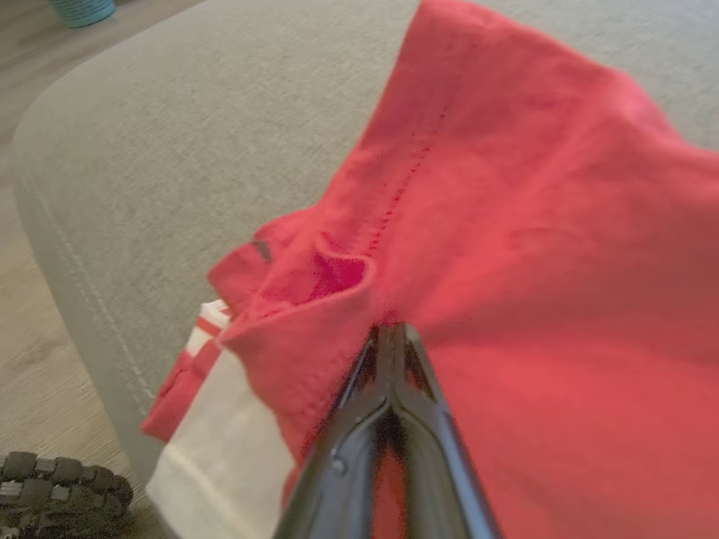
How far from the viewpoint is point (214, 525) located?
100 mm

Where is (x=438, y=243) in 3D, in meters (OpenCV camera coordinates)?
(0.020, -0.006, 0.108)

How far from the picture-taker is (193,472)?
107 mm

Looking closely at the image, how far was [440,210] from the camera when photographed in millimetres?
111

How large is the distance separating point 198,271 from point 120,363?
0.05 meters

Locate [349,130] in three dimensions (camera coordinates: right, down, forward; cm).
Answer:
(-0.4, -6.0, 19.2)

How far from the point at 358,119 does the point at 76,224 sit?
0.492 ft

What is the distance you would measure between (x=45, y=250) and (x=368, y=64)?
19.0cm

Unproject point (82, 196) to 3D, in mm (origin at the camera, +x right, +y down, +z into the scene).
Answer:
(-144, -38, 232)

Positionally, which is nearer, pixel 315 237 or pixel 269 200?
pixel 315 237

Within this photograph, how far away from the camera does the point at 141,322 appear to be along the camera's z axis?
0.562ft

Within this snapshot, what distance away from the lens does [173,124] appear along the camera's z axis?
242 millimetres

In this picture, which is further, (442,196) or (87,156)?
(87,156)

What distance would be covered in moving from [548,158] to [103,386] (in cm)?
17.5

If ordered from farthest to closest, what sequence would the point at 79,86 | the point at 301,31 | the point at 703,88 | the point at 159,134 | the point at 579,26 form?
the point at 79,86
the point at 301,31
the point at 159,134
the point at 579,26
the point at 703,88

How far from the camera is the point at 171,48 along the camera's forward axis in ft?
1.05

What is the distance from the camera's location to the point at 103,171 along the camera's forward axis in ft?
0.78

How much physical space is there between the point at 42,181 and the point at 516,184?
27.1 centimetres

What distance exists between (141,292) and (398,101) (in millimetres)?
129

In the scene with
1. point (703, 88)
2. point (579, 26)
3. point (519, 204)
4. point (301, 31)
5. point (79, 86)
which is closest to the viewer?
point (519, 204)

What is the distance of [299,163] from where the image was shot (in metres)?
0.19

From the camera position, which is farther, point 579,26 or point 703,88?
point 579,26

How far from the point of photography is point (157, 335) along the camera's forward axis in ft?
0.54
